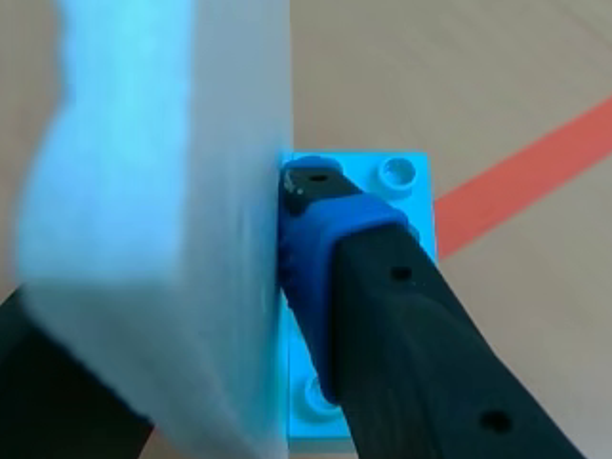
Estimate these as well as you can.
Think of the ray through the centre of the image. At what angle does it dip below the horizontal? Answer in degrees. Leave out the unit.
57
